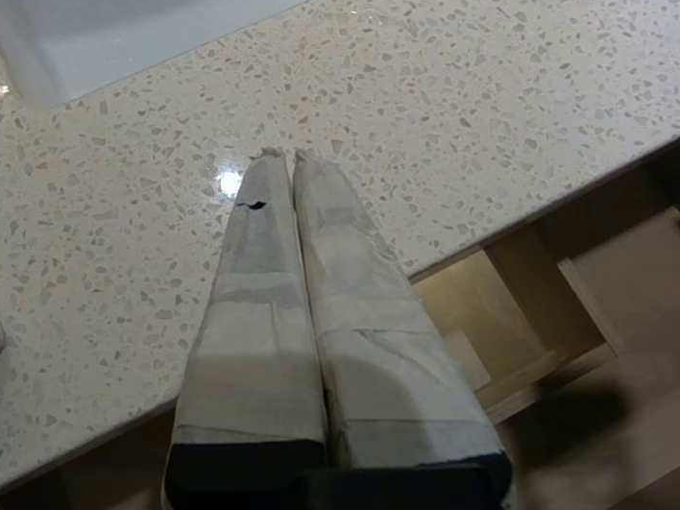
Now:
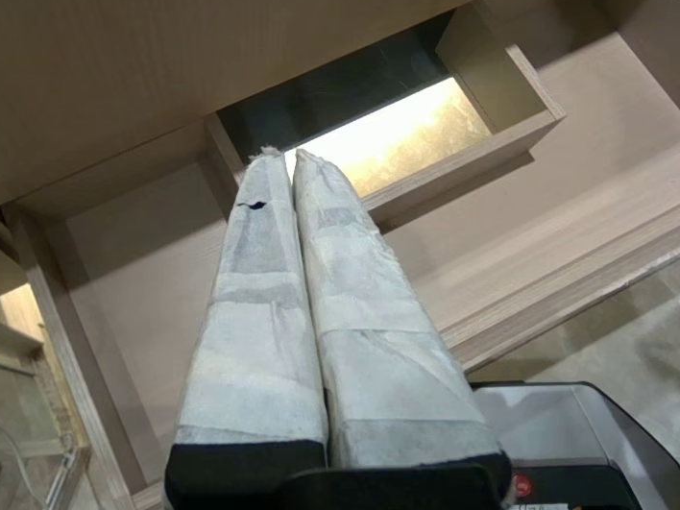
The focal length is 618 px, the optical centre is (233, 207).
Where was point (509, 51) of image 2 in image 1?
[561, 266]
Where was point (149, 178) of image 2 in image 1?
hidden
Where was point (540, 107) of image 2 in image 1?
[597, 335]
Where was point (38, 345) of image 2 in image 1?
out of view
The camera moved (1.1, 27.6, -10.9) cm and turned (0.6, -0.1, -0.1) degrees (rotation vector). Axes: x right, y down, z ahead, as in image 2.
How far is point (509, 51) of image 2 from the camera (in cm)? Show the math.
Same point in image 1: (561, 266)
Lens distortion: small
Without the rotation = (561, 266) rotated by (-0.6, 0.1, 0.1) degrees = (563, 273)
Disparity in y = 273 - 51 = 222 px
Pixels from centre = 273 - 207 = 66 px
Depth = (focal length · move down - pixels from centre · move ahead) / disparity = (618 · 27.6 - 66 · (-10.9)) / 222 = (17056.8 - (-719.4)) / 222 = 17776.2 / 222 = 80.1 cm
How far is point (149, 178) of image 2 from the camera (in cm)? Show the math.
Same point in image 1: hidden, so can't triangulate
Depth by eye ≈ 84.1 cm
